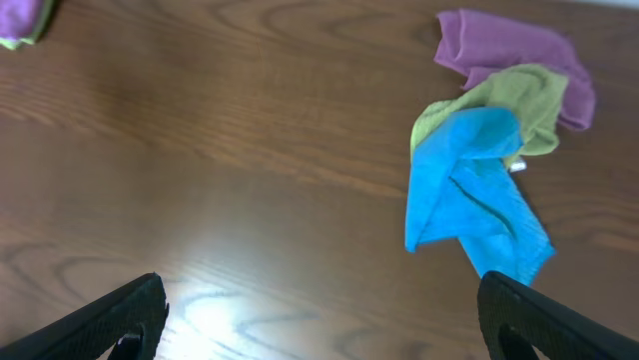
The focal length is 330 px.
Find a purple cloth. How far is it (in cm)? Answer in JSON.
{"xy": [489, 43], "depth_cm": 44.0}
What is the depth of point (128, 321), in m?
0.077
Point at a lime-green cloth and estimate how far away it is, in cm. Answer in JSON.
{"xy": [524, 89], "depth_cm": 39.8}
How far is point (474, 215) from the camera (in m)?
0.410
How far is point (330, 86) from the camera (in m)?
0.497
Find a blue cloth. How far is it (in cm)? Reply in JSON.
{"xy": [466, 204], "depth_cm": 41.2}
